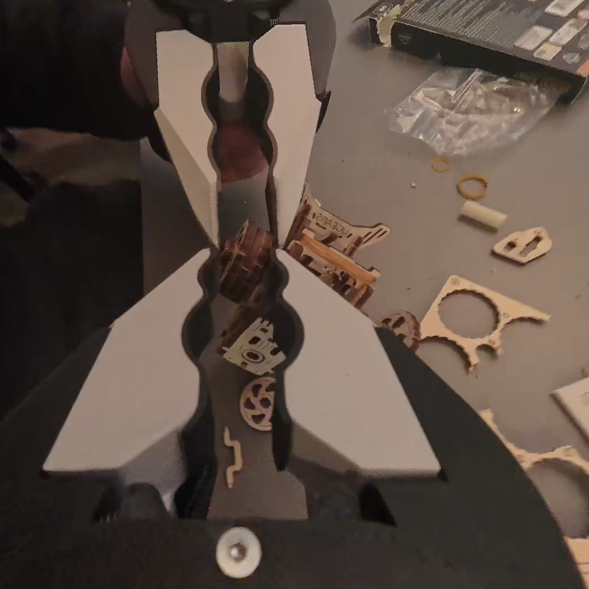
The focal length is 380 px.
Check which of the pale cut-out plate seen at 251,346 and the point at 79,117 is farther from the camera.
the point at 79,117
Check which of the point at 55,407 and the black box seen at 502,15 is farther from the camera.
the black box seen at 502,15
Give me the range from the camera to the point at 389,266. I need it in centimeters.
around 27 cm
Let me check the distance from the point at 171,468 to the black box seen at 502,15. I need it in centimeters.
around 40 cm
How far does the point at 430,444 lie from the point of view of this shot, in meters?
around 0.07 m
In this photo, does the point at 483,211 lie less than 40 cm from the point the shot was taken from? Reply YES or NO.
YES
